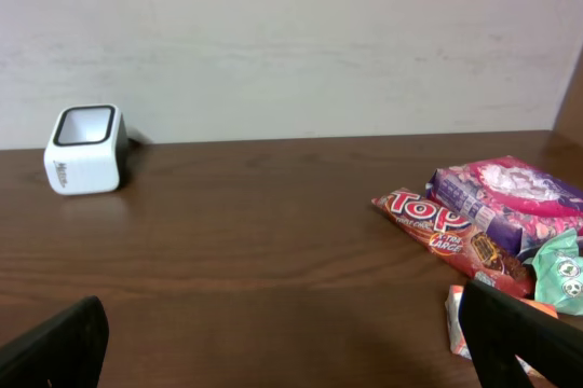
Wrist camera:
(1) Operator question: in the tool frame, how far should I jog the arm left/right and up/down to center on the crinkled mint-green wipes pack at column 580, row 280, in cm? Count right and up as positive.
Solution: 23.9, -10.4
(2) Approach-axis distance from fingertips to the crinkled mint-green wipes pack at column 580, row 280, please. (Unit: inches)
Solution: 5.8
